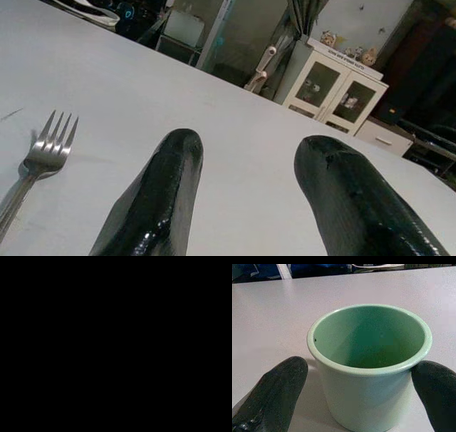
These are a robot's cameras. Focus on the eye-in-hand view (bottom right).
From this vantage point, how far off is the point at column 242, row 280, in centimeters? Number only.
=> 57.2
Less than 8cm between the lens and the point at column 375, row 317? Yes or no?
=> No.
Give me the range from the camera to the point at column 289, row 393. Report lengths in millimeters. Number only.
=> 80
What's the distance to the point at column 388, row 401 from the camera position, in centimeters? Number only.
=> 11.2
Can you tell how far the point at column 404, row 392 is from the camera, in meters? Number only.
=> 0.116
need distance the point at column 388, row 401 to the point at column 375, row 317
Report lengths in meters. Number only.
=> 0.071
